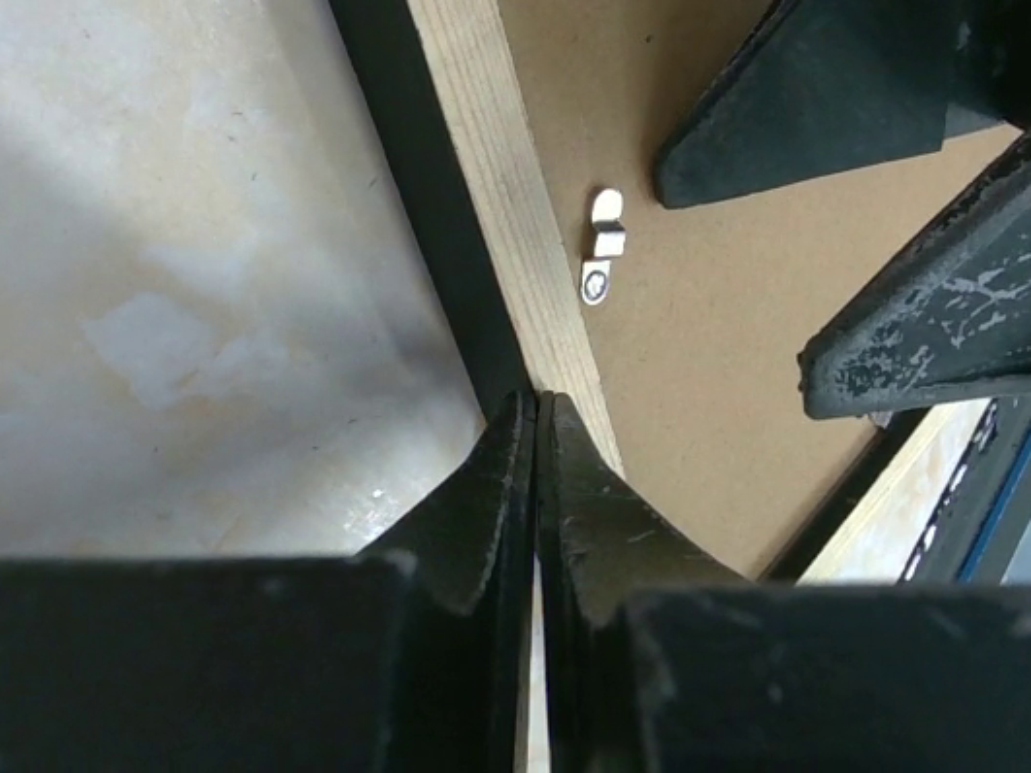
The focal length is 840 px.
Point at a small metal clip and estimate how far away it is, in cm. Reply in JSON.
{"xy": [610, 201], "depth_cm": 16.3}
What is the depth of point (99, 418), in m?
0.118
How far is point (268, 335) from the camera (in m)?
0.133
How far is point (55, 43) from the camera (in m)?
0.104
